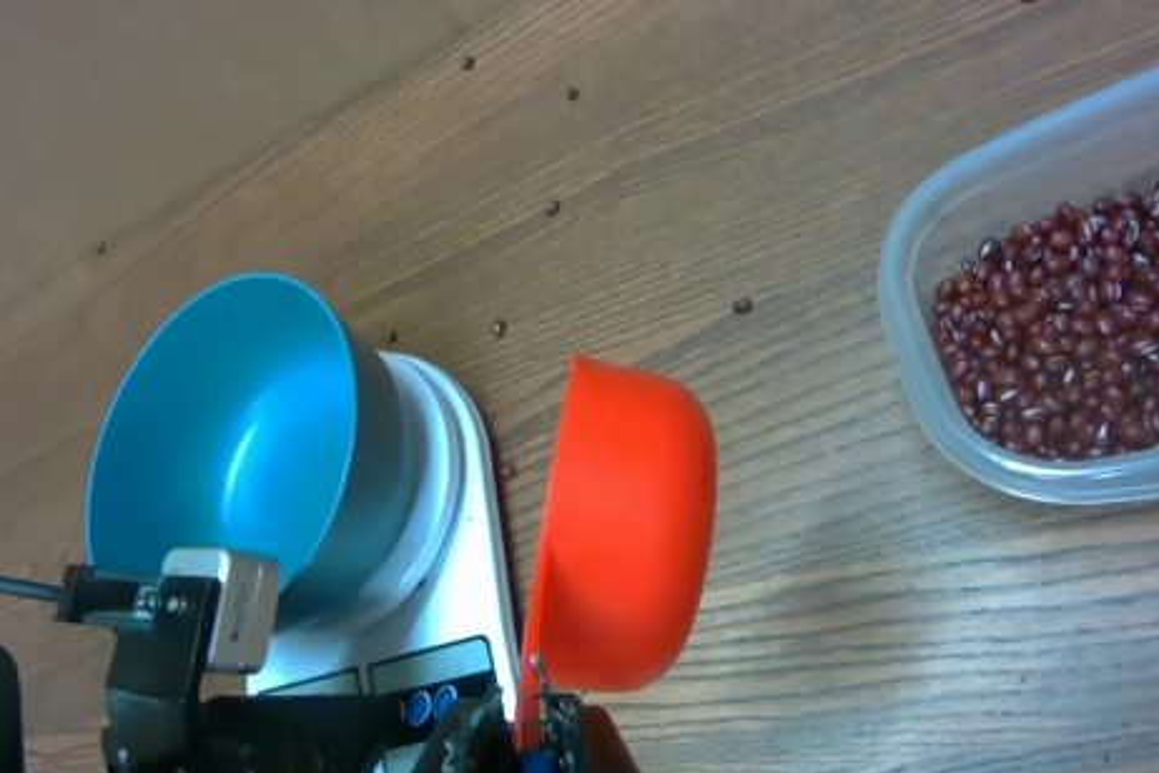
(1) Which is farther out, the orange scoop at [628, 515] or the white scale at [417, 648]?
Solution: The white scale is farther.
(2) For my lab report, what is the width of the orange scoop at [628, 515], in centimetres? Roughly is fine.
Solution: Close to 3 centimetres.
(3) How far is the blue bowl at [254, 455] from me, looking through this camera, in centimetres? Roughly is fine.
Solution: Around 42 centimetres.
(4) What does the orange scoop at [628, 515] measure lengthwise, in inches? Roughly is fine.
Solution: My estimate is 2 inches.
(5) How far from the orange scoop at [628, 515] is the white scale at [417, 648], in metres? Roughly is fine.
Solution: About 0.26 metres apart.
